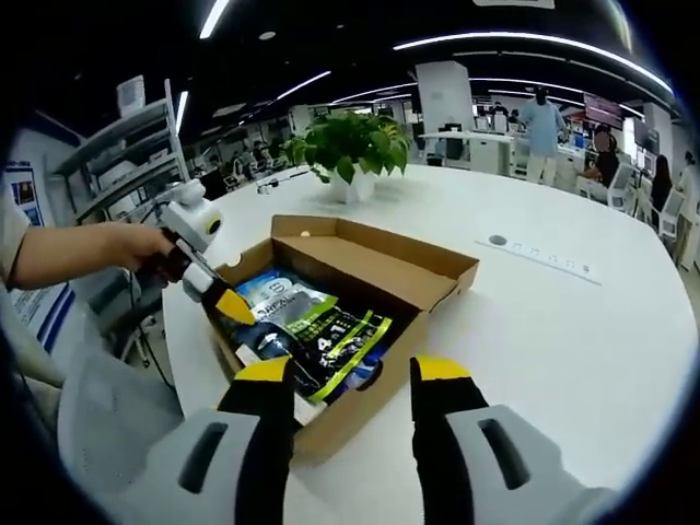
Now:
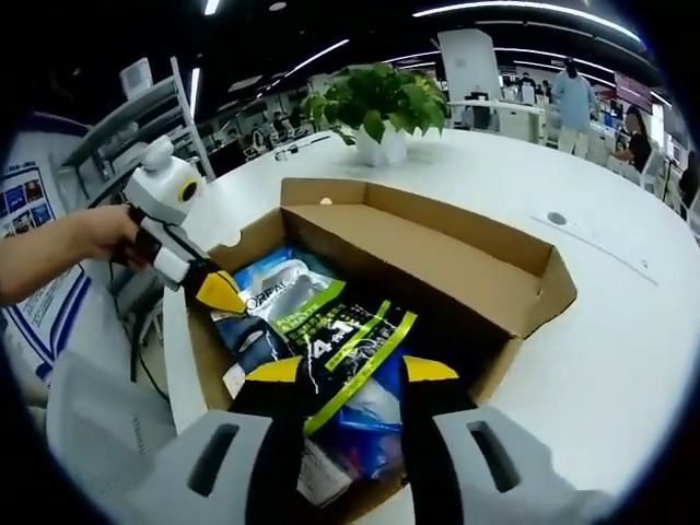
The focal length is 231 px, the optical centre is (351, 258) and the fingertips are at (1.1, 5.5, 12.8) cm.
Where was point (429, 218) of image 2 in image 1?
[385, 246]
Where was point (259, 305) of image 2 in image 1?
[268, 315]
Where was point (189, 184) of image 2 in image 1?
[215, 221]
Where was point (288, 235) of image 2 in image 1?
[275, 259]
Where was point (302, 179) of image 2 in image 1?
[287, 216]
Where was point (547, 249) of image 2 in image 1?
[472, 263]
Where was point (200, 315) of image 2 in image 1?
[216, 322]
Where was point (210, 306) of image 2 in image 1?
[227, 316]
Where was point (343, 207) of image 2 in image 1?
[319, 238]
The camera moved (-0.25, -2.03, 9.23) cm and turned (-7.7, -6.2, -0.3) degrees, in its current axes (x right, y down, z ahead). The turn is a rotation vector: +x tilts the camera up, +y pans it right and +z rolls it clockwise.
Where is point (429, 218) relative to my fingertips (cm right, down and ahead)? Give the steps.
In image 1: (385, 246)
Lens distortion: too large to triangulate
Depth ~ 28.8 cm
Right of the camera ~ 10.2 cm
Down from the camera ~ -5.3 cm
From the fingertips = (right, down, depth) - fingertips = (10.2, -5.3, 28.8) - (1.1, 5.5, 12.8) = (9.1, -10.8, 16.0) cm
If I closed now, would that point be between the fingertips? no
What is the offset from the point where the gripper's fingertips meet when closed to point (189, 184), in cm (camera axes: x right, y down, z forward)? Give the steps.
In image 1: (215, 221)
Lens distortion: too large to triangulate
Depth ~ 17.9 cm
Right of the camera ~ -16.0 cm
Down from the camera ~ -7.4 cm
From the fingertips = (right, down, depth) - fingertips = (-16.0, -7.4, 17.9) - (1.1, 5.5, 12.8) = (-17.1, -12.9, 5.1) cm
If I closed now, would that point be between the fingertips? no
